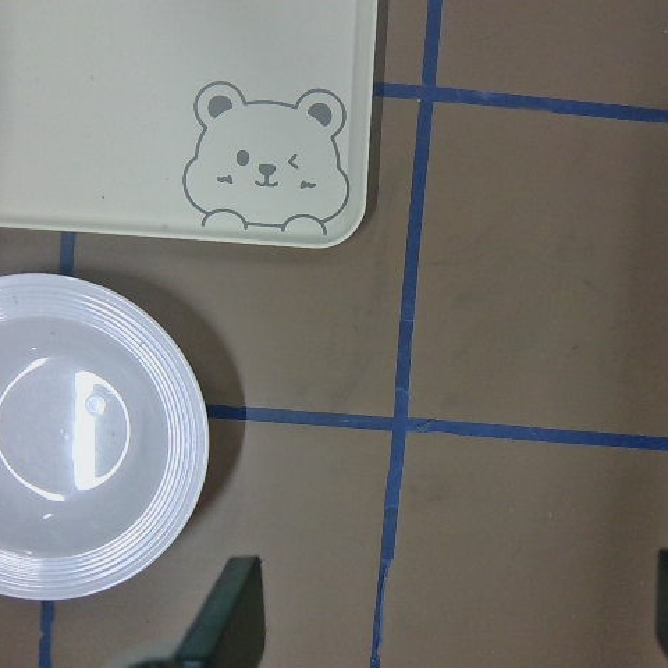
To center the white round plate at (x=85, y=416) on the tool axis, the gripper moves 24.2 cm to the left and 3.4 cm down.
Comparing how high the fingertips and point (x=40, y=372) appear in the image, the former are lower.
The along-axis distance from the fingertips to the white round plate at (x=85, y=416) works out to 29.7 cm.
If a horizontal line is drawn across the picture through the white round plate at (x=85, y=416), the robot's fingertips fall below it.
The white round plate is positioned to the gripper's left.
